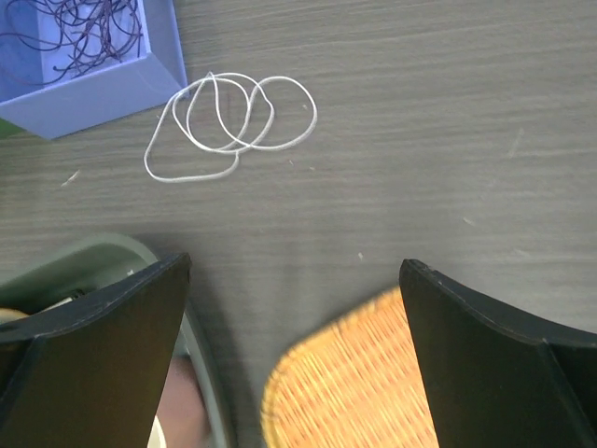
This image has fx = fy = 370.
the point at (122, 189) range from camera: 0.368m
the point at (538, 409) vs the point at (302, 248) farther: the point at (302, 248)
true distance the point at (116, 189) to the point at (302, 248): 0.202m
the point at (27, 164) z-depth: 0.393m
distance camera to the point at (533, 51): 0.324m
